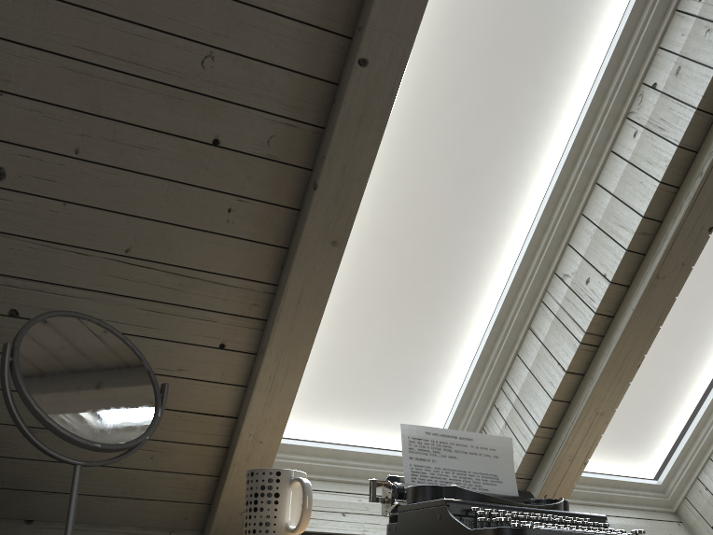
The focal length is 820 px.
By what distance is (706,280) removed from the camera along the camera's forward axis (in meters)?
1.78

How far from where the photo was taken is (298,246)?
1.18 metres

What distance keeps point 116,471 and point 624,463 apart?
1.25 metres

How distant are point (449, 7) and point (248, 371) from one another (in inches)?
26.7

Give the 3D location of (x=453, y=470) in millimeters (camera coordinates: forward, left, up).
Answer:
(1425, -171, -359)

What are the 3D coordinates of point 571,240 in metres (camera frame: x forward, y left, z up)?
(1.53, -0.40, 0.05)

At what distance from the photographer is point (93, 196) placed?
1128mm

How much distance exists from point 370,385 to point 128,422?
0.74 m

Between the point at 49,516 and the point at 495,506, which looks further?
the point at 49,516

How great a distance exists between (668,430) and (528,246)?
741mm

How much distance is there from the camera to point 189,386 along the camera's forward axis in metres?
1.29

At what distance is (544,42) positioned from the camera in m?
1.46

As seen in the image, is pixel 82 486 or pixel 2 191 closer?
pixel 2 191

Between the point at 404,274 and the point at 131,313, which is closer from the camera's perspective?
the point at 131,313

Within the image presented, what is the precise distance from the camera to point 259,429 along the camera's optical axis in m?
1.30

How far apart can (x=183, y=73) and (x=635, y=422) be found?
53.6 inches

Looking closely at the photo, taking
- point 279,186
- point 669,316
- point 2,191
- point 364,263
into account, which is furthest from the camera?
point 669,316

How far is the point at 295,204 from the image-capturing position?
120 centimetres

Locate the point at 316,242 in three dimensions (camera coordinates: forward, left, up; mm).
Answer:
(1187, 56, 35)

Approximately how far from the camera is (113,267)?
1176 millimetres

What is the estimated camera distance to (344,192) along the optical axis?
1165 mm

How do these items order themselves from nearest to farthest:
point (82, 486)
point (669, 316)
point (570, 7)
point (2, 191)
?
point (2, 191), point (82, 486), point (570, 7), point (669, 316)

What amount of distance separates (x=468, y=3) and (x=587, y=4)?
0.72 ft
